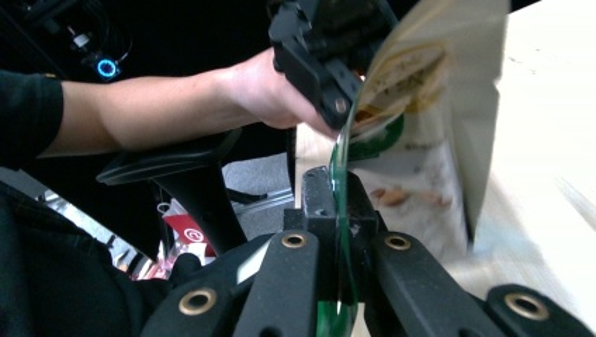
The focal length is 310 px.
Operator: What's the depth to the point at <97, 16>, in cm?
Robot: 99.1 centimeters
Operator: What's the distance from my viewpoint to the point at <124, 218>, in cm?
Robot: 115.6 centimeters
Operator: depth of the point at <65, 135>
(Unit: cm)
Robot: 34.3 centimeters
Operator: please estimate depth for the point at <425, 316>
(Unit: cm)
Robot: 4.9 centimeters
Operator: For the point at <312, 16> and the point at <510, 184>, whose distance to the camera is larger?
Robot: The point at <510, 184>
Operator: What's the camera's distance to the point at <198, 136>, in cm?
Robot: 37.4 centimeters
